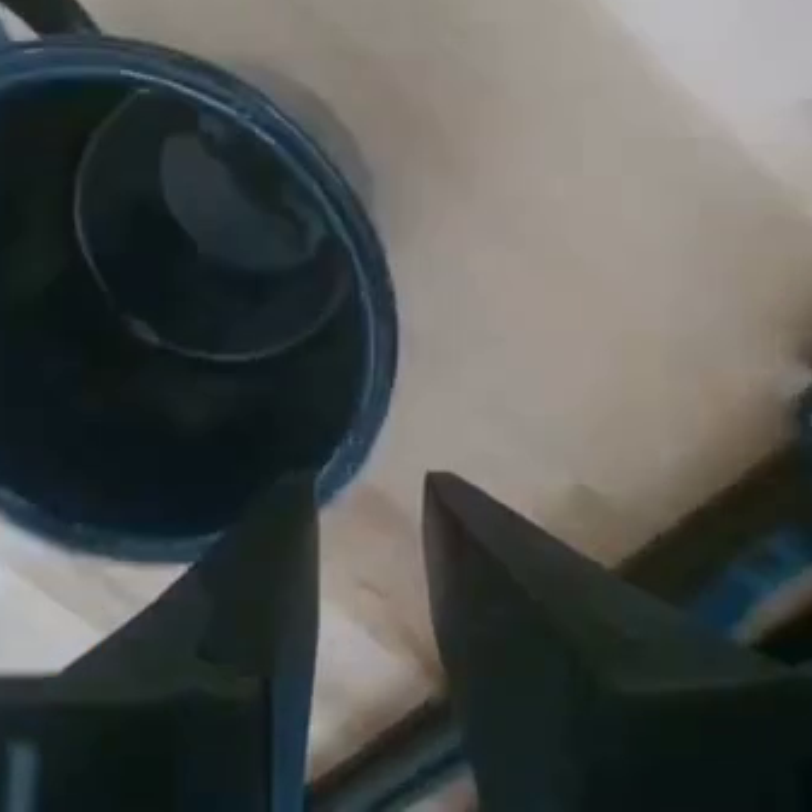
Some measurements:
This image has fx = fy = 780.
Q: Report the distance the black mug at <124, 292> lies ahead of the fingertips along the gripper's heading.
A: About 13.2 cm.
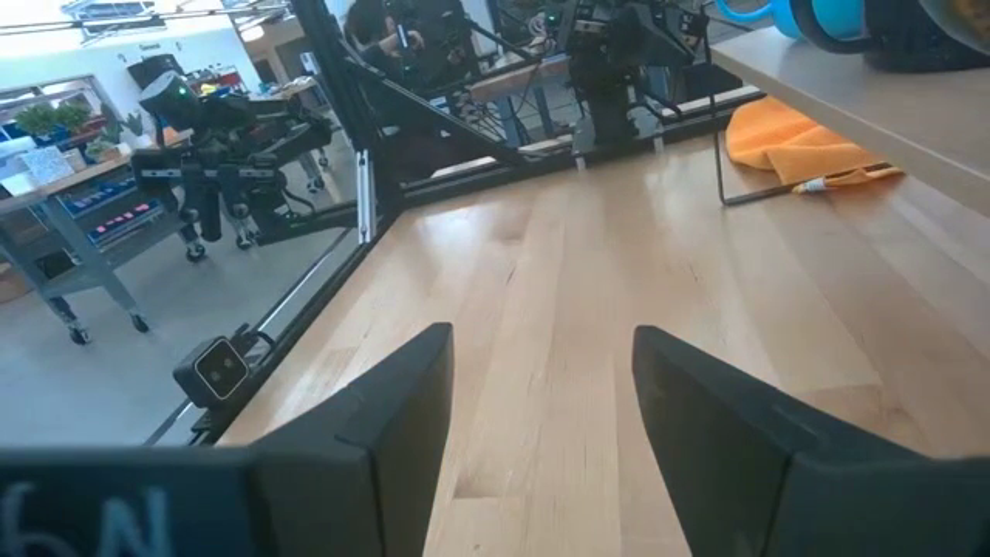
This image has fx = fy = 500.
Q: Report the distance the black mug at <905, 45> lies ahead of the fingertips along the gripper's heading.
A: About 14.8 cm.
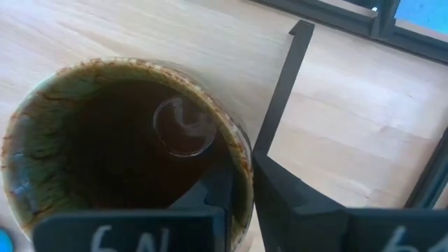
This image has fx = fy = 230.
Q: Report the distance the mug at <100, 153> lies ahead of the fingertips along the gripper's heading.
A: About 2.1 cm.
